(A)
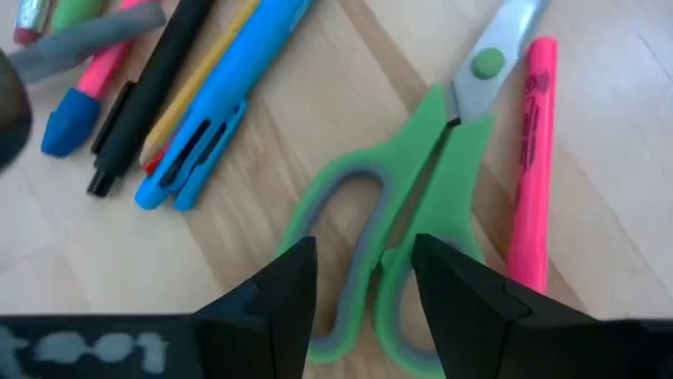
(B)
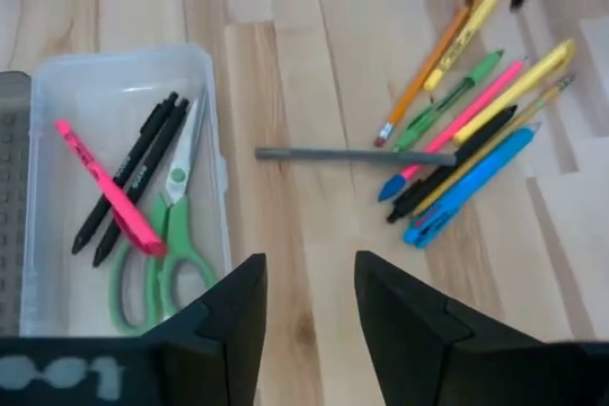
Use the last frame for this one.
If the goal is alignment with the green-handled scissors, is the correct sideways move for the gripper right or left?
left
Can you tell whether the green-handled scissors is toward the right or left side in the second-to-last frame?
right
